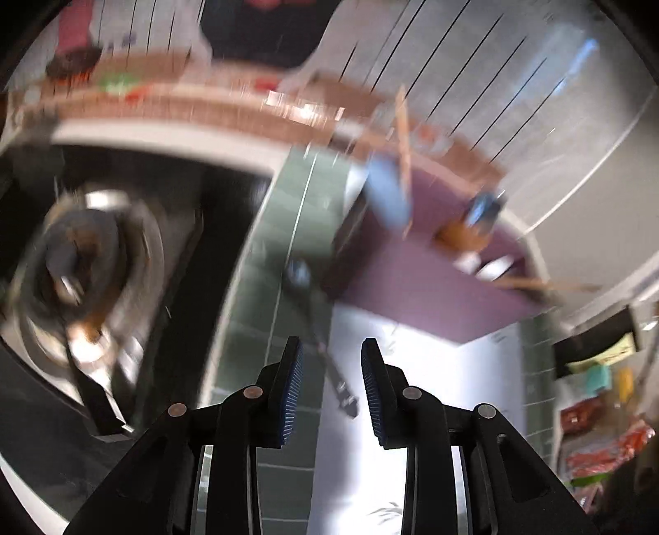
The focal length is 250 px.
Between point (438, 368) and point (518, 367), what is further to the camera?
point (518, 367)

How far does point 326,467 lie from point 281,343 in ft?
0.352

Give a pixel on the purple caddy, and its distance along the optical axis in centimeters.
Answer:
(416, 288), 17.6 centimeters

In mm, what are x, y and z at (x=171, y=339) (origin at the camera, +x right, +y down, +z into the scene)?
(-118, 45, 158)

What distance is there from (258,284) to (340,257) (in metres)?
0.072

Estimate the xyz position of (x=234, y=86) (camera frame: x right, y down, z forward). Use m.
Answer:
(-0.123, -0.247, 0.240)

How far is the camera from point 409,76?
0.215 metres

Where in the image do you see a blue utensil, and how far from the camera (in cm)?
(387, 198), 13.7 cm

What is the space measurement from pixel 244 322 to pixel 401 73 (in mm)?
311

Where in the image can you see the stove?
(91, 280)

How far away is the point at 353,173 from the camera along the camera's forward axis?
1.062 feet

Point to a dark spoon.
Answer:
[299,274]

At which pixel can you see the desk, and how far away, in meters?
(371, 445), 0.175 meters

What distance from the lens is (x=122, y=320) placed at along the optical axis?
143 mm

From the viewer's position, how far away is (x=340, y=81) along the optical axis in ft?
0.771

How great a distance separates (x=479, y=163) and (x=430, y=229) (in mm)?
200

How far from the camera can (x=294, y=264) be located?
22.7 centimetres

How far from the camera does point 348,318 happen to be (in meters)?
0.224

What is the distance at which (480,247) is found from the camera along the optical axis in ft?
0.431

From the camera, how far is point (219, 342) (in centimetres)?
17.0

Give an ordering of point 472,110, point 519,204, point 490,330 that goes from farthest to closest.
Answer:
1. point 519,204
2. point 472,110
3. point 490,330

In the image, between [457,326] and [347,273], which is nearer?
[347,273]
